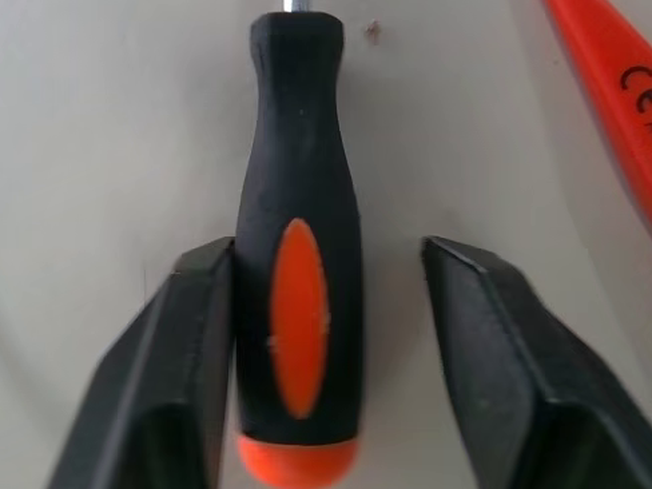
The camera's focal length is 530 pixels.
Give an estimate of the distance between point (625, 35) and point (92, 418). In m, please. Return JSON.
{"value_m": 0.114}

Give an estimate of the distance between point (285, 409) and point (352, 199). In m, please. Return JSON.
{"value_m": 0.038}

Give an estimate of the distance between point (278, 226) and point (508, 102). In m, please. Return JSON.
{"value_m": 0.058}

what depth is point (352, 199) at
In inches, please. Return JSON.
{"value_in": 3.7}

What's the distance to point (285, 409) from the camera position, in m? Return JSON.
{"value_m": 0.086}

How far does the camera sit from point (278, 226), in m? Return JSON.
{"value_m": 0.088}

